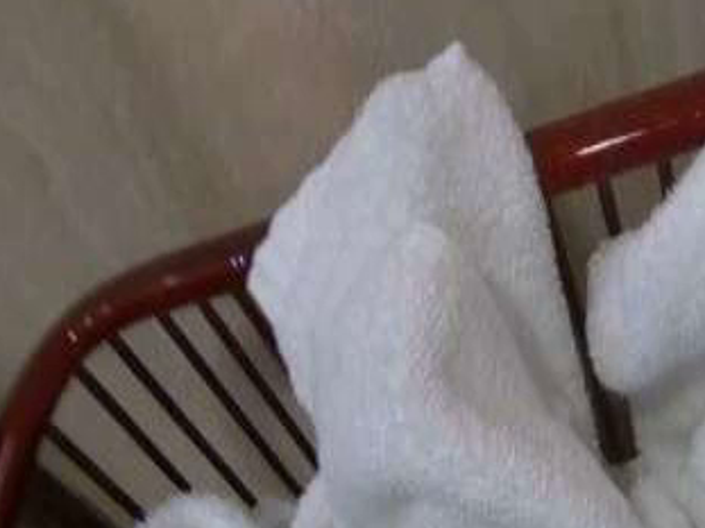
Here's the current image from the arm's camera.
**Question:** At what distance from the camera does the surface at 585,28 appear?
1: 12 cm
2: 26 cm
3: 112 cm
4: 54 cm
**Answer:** 2

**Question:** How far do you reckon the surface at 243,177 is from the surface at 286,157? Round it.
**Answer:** 2 cm.

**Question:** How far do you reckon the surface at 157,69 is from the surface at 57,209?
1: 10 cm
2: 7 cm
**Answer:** 2

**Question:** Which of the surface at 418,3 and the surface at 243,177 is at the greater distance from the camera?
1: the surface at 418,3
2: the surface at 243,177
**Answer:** 2

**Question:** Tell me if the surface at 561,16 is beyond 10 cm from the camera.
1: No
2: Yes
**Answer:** 2

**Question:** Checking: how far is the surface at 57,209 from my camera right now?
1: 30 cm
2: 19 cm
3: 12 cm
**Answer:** 1

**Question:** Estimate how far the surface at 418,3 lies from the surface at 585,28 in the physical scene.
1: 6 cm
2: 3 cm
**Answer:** 1

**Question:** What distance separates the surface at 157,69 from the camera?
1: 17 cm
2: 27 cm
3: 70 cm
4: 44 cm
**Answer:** 2

